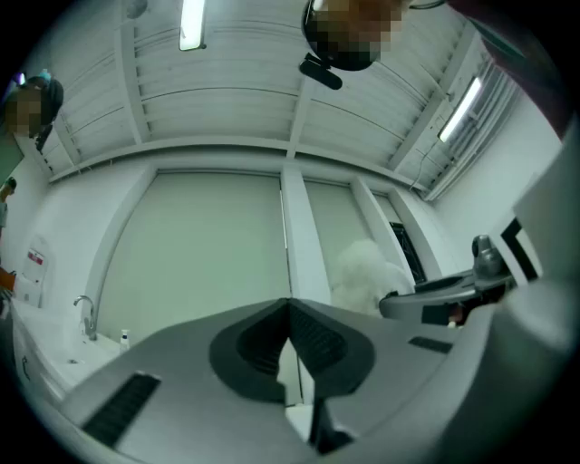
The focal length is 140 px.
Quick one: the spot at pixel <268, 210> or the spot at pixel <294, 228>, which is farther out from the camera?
The spot at pixel <268, 210>.
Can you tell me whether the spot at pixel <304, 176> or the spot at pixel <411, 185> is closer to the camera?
The spot at pixel <304, 176>.
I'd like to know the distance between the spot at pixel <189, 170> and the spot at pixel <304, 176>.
1.44 m.
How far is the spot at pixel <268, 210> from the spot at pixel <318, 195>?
0.67 m.
